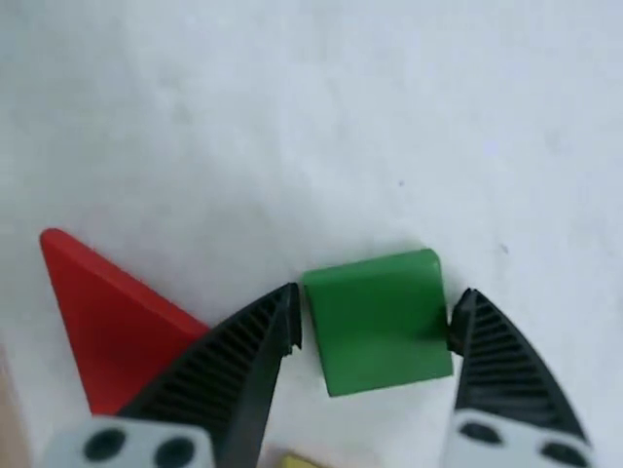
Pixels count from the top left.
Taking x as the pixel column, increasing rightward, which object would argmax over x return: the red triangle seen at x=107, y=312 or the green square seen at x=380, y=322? The green square.
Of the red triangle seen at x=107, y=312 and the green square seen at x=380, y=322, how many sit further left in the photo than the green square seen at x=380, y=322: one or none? One.
